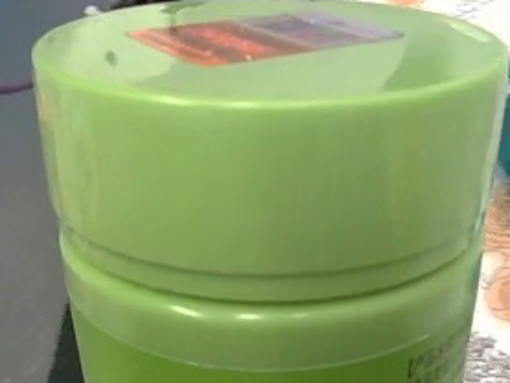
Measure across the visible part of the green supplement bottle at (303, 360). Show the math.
Real span ≈ 4.2 cm
Opposite edges: (81, 360), (463, 360)
Span in pixels = 463 - 81 = 382 px
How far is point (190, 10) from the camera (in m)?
0.091
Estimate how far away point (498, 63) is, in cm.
6.6
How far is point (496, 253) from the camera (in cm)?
33.7
